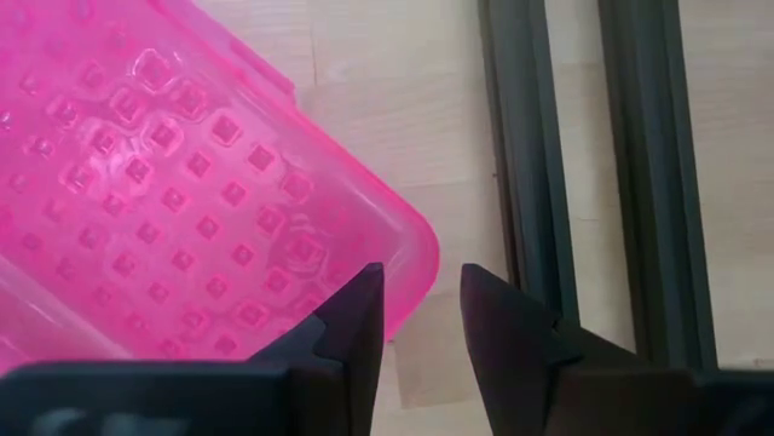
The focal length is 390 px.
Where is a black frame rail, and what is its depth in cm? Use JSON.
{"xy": [531, 144], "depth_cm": 15.2}
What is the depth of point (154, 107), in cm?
15.0
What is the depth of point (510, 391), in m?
0.071
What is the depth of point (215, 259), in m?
0.154
